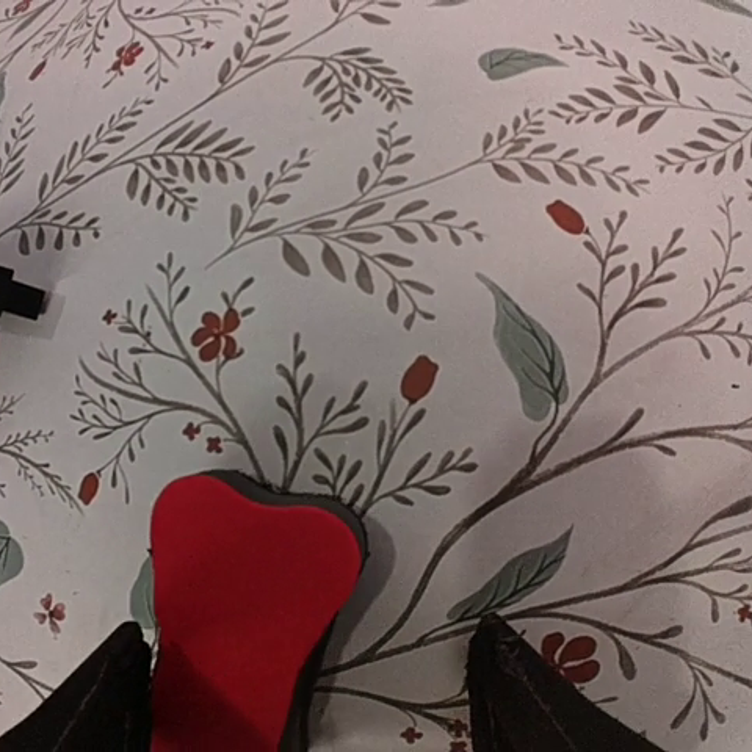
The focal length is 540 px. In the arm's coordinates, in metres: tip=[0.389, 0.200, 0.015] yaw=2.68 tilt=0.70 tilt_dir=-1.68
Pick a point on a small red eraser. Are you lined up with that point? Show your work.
Small red eraser: at (243, 613)
Spot straight below the gripper: (308, 646)
Error right in the image ≈ -0.008 m
Error up in the image ≈ 0.008 m
Image right, in the arm's axes = (cos(yaw), sin(yaw)) = (cos(2.68), sin(2.68)) = (-0.895, 0.445)
Image up, in the arm's axes = (-sin(yaw), cos(yaw)) = (-0.445, -0.895)
Move = error right · image right + error up · image up = -0.008 · (-0.895, 0.445) + 0.008 · (-0.445, -0.895) = (0.004, -0.011) m
Target = tip + move = (0.389, 0.200) + (0.004, -0.011) = (0.393, 0.189) m
Distance to move = √(0.004² + (-0.011)²) = 0.012 m
Lined up (within 0.02 m)? 0.012 < 0.02, so yes
